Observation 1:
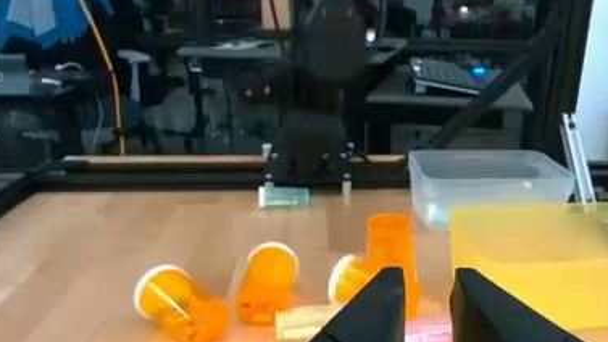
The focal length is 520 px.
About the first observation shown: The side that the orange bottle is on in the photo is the left.
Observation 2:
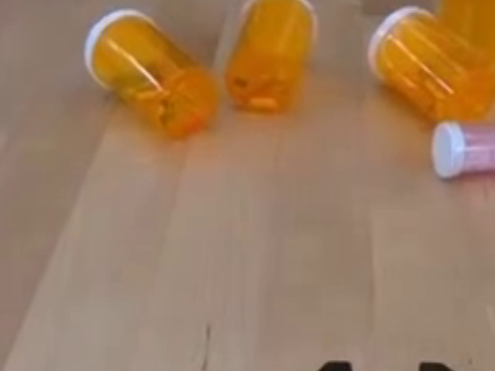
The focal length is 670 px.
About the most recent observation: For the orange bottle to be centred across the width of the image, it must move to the right.
